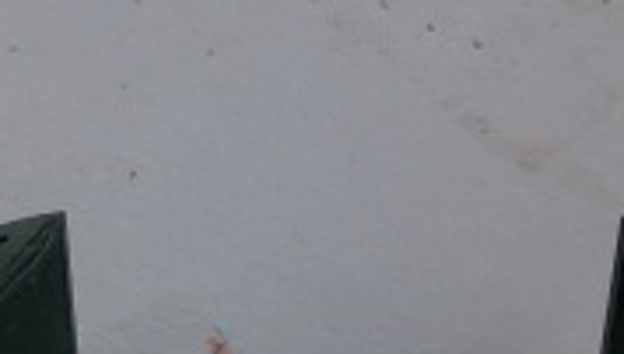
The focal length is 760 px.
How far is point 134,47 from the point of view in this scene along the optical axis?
21.4 centimetres

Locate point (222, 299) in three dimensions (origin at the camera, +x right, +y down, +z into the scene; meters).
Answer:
(-0.020, 0.027, 0.163)

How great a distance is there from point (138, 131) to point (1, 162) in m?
0.03

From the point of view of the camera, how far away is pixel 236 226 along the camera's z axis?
0.579 ft

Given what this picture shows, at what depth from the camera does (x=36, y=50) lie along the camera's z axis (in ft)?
0.69

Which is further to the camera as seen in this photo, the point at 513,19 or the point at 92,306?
the point at 513,19

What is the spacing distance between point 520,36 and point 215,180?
0.336 ft

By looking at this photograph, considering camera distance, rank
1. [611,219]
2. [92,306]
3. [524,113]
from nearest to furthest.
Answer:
[92,306], [611,219], [524,113]

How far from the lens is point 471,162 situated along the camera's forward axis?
19.4 centimetres

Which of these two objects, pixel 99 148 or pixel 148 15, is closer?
pixel 99 148

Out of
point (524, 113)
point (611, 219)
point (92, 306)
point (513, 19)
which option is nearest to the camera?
point (92, 306)

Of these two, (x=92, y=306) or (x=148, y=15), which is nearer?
(x=92, y=306)

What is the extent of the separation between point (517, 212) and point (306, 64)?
0.230ft

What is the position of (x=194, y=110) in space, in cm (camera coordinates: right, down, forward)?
(-3.1, -1.7, 19.9)

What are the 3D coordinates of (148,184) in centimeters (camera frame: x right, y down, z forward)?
(-4.0, 0.2, 18.3)

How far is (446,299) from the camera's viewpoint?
0.17 meters

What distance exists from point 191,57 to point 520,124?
9.1 centimetres

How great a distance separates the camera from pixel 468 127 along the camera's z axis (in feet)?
0.66

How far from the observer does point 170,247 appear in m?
0.17

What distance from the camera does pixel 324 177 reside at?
188mm

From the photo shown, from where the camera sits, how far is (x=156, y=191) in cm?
18.1

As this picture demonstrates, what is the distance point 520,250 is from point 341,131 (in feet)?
0.18
